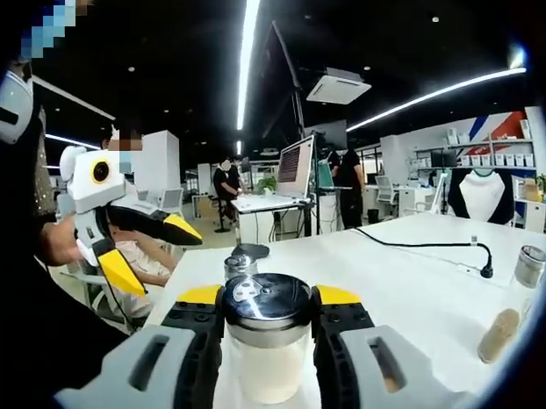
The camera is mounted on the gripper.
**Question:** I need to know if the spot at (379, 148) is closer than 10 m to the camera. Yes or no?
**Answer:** Yes.

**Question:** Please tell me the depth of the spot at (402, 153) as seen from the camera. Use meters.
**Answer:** Close to 4.47 m.

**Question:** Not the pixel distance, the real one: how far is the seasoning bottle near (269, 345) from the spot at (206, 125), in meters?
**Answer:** Estimated: 5.32 m.

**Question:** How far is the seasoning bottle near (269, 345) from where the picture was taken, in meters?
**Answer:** Around 0.08 m.

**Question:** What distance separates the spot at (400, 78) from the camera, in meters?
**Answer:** The depth is 2.20 m.

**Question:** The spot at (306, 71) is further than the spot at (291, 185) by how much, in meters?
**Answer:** It's 1.59 m farther away.

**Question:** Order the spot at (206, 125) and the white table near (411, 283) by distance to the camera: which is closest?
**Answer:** The white table near (411, 283), it seems.

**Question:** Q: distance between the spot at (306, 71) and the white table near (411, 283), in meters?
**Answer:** Estimated: 3.13 m.

